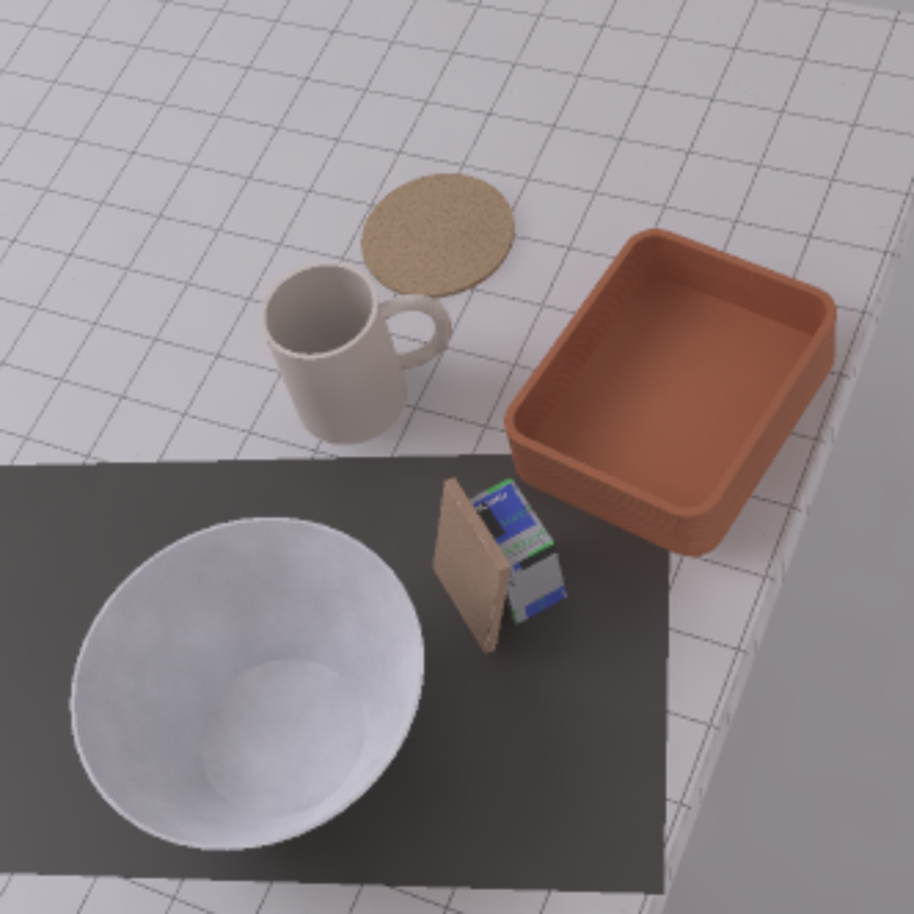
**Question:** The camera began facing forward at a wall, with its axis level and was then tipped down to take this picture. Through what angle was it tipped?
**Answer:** 56°

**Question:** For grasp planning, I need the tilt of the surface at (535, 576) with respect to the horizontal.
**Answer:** 90°

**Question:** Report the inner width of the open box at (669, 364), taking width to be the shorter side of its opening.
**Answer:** 0.124 m

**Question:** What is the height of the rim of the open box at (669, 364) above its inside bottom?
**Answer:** 0.040 m

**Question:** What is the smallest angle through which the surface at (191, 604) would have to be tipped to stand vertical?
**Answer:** 30°

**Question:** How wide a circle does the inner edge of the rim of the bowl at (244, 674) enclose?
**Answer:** 0.184 m

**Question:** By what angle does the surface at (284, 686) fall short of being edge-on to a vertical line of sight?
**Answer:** 90°

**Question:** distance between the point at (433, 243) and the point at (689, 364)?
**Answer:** 0.194 m

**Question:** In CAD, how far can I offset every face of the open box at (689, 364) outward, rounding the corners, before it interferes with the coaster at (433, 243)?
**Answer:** 0.084 m

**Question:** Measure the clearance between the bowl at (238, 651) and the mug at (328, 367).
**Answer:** 0.099 m

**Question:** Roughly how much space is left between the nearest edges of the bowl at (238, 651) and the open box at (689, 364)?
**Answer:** 0.118 m

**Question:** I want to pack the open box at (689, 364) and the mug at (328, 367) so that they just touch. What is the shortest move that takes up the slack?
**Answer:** 0.061 m

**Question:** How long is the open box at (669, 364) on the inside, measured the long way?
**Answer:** 0.158 m

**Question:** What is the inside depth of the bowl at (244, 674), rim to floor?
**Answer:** 0.079 m

